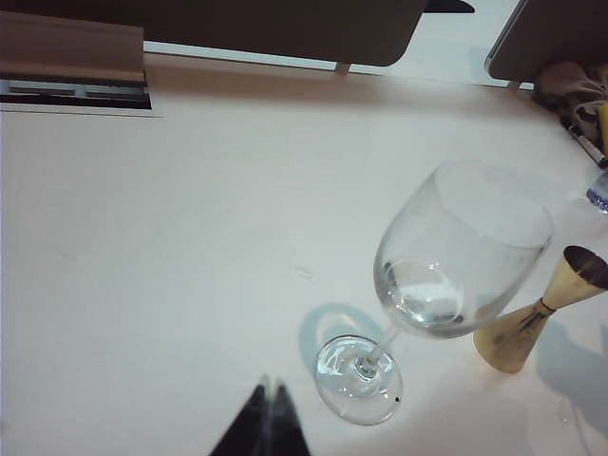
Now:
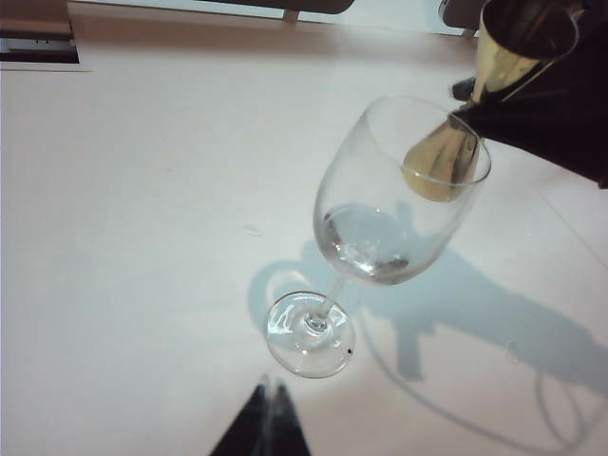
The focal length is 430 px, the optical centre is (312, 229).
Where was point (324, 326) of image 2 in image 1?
[373, 372]
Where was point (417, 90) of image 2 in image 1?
[463, 140]
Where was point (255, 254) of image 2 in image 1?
[305, 295]
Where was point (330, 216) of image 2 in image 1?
[390, 265]
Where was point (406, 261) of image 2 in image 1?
[461, 317]
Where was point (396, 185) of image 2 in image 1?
[461, 244]
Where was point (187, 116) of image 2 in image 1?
[246, 160]
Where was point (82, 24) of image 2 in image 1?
[155, 74]
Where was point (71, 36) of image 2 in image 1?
[144, 84]
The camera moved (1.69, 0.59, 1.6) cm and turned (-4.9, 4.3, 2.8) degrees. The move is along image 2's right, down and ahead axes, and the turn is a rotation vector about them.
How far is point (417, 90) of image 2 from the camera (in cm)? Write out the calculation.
In image 1: (463, 140)
Lens distortion: small
Corrected for the turn = (463, 140) rotated by (4.9, -4.3, -2.8) degrees = (425, 97)
Parallax in x = 425 - 417 = 8 px, too small to triangulate
Estimated depth: about 67.0 cm
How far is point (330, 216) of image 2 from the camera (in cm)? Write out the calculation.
In image 1: (390, 265)
Lens distortion: small
Corrected for the turn = (390, 265) rotated by (4.9, -4.3, -2.8) degrees = (358, 225)
Parallax in x = 358 - 330 = 28 px
Pixels from centre = 358 - 312 = 46 px
Depth = (focal length * move right - pixels from centre * move ahead) / parallax = (430 * 1.69 - 46 * 1.6) / 28 = (726.7 - 73.6) / 28 = 653.1 / 28 = 23.3 cm
